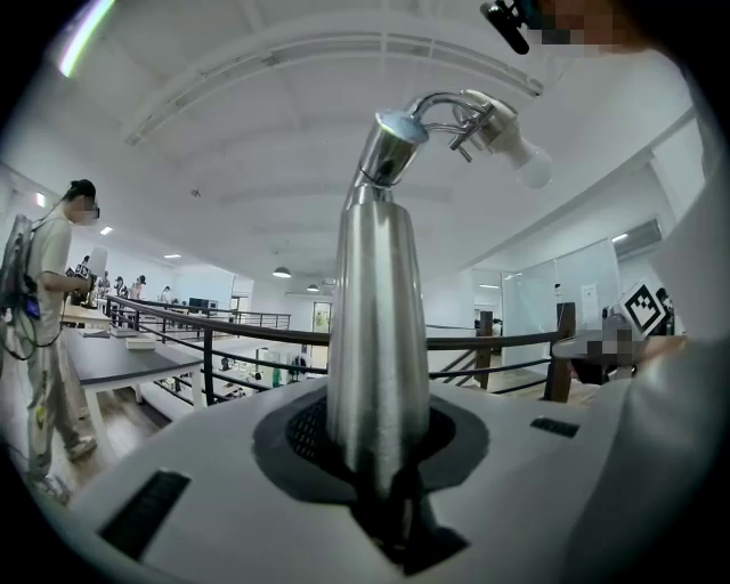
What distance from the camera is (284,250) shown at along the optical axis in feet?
18.480

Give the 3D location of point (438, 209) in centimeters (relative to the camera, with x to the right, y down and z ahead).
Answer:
(168.2, -189.3, 354.3)

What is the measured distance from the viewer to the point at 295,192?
3.198 metres

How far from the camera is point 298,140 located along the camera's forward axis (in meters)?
2.009

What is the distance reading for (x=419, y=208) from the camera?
3.591 m

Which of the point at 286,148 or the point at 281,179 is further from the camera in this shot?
the point at 281,179

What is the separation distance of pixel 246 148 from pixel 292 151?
0.785m

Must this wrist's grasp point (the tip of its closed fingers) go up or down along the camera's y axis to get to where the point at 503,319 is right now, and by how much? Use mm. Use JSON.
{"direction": "down", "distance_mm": 622}

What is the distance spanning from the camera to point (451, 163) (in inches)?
90.55

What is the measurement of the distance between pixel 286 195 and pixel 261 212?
1025mm

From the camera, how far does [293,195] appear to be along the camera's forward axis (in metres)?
3.281

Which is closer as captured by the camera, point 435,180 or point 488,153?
point 488,153

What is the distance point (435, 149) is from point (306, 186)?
96.62 inches

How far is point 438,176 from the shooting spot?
2.625 m

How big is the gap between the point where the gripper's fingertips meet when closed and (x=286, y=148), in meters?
3.328

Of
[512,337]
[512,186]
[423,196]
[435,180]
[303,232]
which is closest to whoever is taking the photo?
[512,337]

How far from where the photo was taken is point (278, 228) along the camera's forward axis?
446.6 centimetres

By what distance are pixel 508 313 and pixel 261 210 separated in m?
6.533

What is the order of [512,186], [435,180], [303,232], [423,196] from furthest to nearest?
1. [303,232]
2. [423,196]
3. [435,180]
4. [512,186]

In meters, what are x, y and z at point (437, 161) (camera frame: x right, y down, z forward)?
(1.191, -2.150, 2.310)

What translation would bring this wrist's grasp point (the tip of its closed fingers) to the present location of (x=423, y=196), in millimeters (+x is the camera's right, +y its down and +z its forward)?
(1218, -2044, 3117)

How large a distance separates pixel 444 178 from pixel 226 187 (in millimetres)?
4392

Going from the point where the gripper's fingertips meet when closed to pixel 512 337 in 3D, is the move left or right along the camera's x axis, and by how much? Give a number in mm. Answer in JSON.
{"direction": "right", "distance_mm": 1035}

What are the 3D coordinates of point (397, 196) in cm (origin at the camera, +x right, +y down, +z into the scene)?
(68.2, -199.9, 330.9)

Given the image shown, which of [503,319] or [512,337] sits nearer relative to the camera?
[512,337]

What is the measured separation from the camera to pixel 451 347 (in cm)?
97.0

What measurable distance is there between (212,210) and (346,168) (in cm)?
348.5
